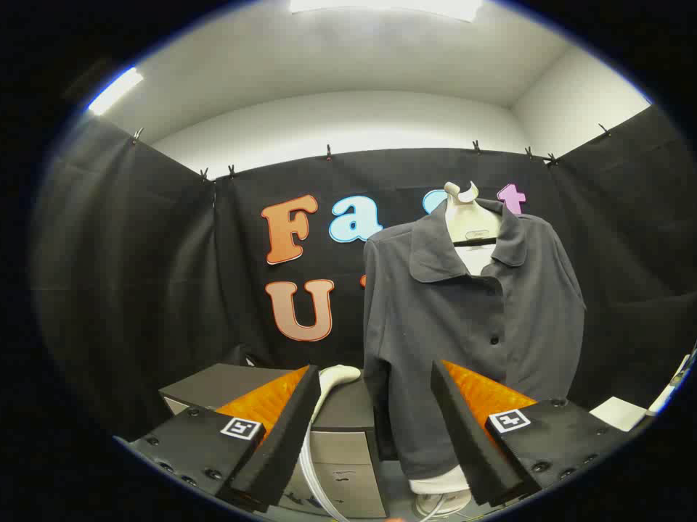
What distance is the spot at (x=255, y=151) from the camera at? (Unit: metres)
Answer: Approx. 1.566 metres.
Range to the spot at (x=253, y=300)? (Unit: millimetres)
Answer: Approx. 1140 millimetres.
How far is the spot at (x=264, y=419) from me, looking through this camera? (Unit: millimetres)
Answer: Approx. 71 millimetres.
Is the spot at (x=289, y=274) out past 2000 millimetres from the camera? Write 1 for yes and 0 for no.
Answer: 0
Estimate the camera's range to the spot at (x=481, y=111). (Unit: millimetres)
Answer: Approx. 1552 millimetres.
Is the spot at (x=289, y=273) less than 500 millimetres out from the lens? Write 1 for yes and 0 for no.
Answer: 0
